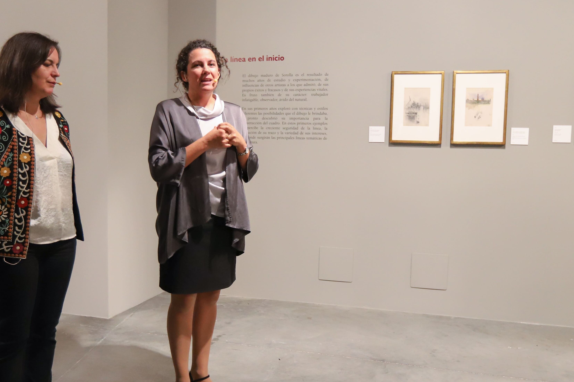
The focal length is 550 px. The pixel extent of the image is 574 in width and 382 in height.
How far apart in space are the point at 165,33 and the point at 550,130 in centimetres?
324

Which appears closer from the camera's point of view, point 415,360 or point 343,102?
point 415,360

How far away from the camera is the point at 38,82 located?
222 cm

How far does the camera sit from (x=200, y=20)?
4.76m

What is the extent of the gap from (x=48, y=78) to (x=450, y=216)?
125 inches

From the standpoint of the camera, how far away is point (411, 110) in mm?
4374

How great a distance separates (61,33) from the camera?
4.10 m

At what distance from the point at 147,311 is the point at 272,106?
77.0 inches

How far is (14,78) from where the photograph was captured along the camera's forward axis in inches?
85.2

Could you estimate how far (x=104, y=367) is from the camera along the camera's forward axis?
3.22 m

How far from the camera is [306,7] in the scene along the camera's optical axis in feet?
14.8

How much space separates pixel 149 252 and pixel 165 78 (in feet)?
5.06

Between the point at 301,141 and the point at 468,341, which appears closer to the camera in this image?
the point at 468,341

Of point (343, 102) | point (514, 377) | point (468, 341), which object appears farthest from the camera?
point (343, 102)

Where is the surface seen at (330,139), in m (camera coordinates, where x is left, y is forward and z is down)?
(-0.36, 4.56, -0.42)

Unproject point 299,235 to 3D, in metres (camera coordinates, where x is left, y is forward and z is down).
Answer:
(-0.10, 4.67, 0.38)

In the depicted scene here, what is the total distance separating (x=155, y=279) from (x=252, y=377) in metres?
1.99

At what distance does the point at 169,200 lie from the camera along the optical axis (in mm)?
2499

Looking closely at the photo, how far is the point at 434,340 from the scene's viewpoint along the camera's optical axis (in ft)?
12.5

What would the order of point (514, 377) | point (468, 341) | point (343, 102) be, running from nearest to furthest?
point (514, 377)
point (468, 341)
point (343, 102)

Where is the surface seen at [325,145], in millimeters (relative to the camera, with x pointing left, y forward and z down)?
(-318, 4569, -378)

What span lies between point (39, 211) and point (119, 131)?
6.81 feet

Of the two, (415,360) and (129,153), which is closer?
(415,360)
